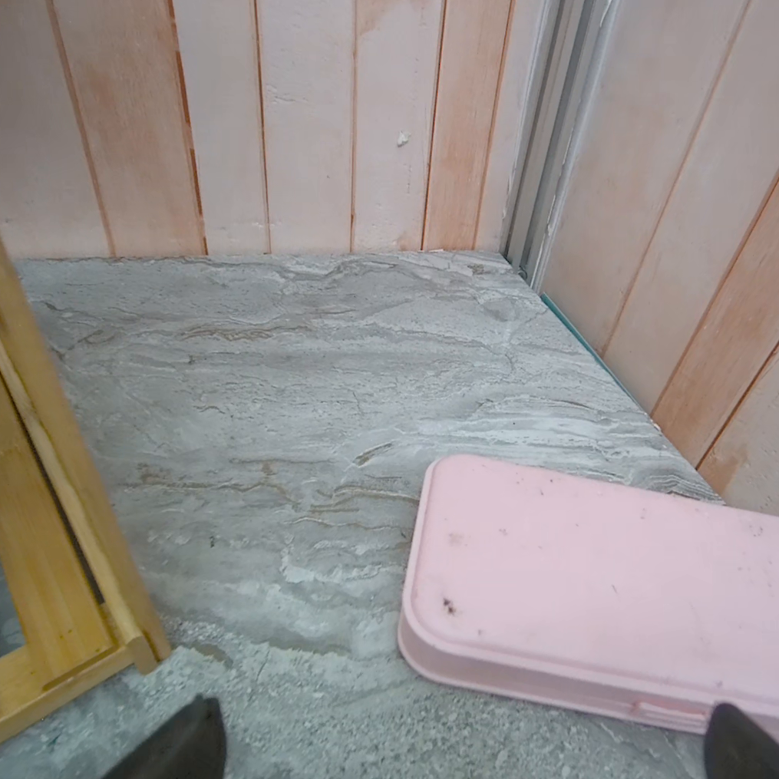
Left/right offset of the pink tray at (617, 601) with respect to the end effector, in cm? 5.8 cm right
Advance the TCP 13 cm along its approach direction: would it remain short of the pink tray? Reply YES or NO. NO
